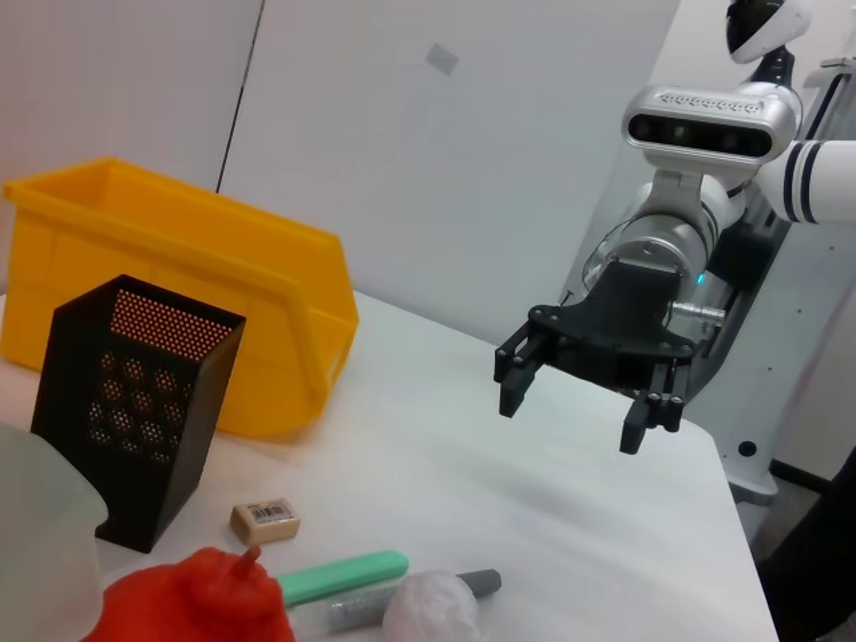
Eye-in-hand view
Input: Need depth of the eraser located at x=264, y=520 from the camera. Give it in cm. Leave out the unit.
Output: 44.1
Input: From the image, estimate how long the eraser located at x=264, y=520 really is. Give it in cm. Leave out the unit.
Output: 3.7
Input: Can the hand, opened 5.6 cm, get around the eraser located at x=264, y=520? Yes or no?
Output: yes
